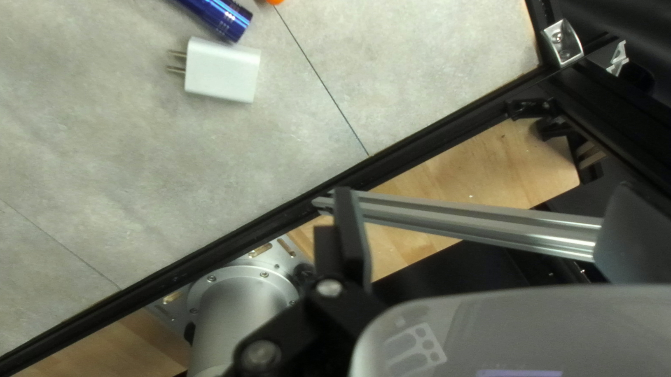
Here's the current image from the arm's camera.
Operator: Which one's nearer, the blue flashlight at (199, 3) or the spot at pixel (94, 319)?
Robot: Pretty sure it's the blue flashlight at (199, 3).
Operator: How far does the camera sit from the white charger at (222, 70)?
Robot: The depth is 0.324 m.
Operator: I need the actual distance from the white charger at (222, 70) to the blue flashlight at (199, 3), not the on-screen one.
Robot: They're about 0.047 m apart.
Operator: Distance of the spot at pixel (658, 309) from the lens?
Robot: 0.079 m from the camera.
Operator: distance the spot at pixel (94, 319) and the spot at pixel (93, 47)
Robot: My estimate is 0.294 m.
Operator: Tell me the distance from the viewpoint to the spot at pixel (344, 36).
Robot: It's about 0.345 m away.
